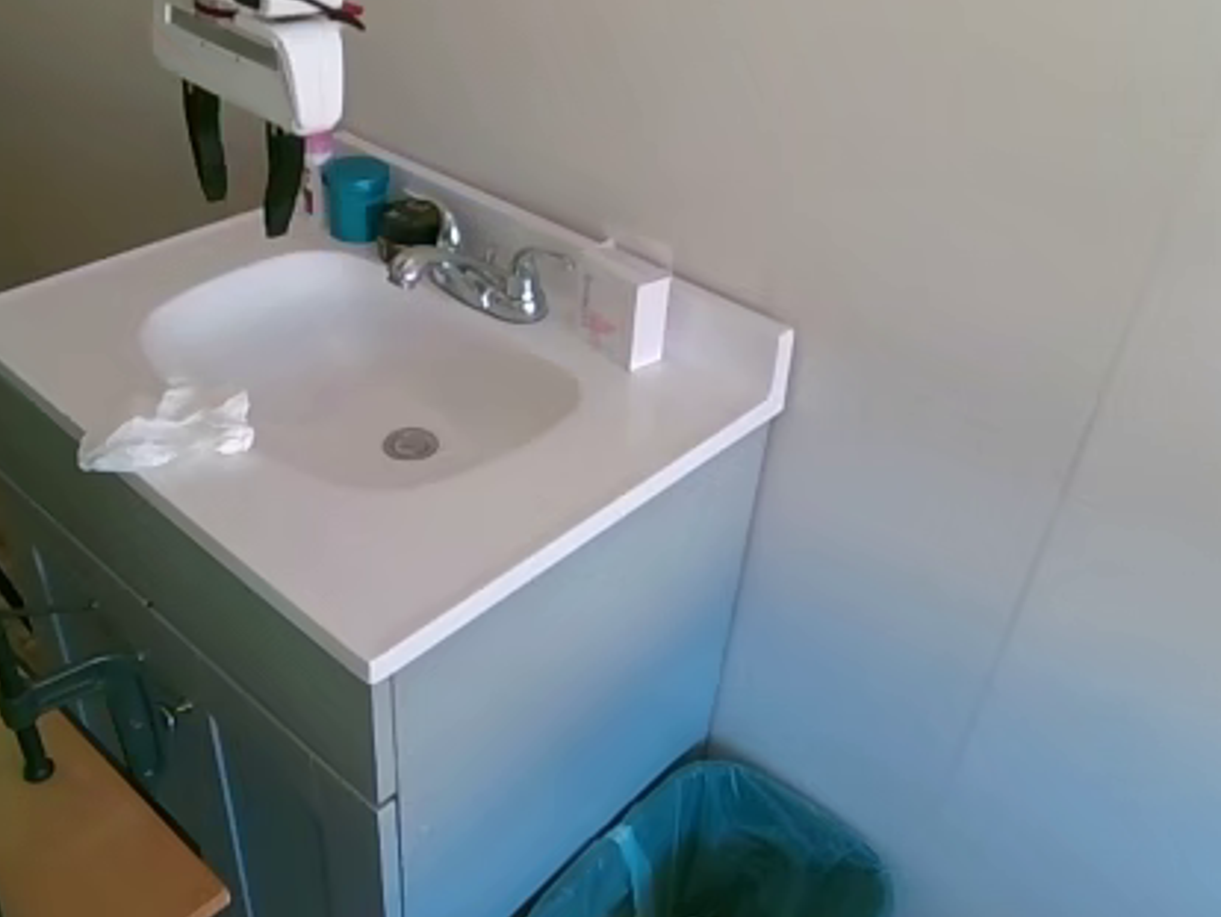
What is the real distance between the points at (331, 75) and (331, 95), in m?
0.014
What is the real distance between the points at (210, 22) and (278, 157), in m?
0.109
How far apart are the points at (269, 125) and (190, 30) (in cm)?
10.1
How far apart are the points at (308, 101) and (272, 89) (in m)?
0.035
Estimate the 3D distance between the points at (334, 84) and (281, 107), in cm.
4.2
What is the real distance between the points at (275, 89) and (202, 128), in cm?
12.5
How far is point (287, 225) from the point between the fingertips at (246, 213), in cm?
4.8
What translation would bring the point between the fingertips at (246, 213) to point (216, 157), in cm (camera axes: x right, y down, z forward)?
-2.5, -4.6, 0.4
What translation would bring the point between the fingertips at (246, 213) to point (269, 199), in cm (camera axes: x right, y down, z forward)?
3.0, -0.1, -5.0
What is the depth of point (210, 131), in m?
0.924
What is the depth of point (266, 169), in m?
0.874
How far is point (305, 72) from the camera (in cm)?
79.7
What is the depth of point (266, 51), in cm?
81.8
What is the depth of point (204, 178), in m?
0.939
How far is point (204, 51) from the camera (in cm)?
86.6
